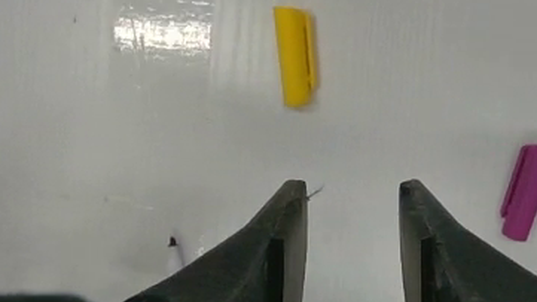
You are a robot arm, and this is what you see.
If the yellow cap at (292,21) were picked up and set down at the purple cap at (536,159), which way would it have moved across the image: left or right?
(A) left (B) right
(B)
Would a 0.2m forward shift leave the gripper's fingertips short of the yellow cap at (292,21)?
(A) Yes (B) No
(B)
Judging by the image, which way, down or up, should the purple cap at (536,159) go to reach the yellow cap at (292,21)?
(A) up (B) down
(A)
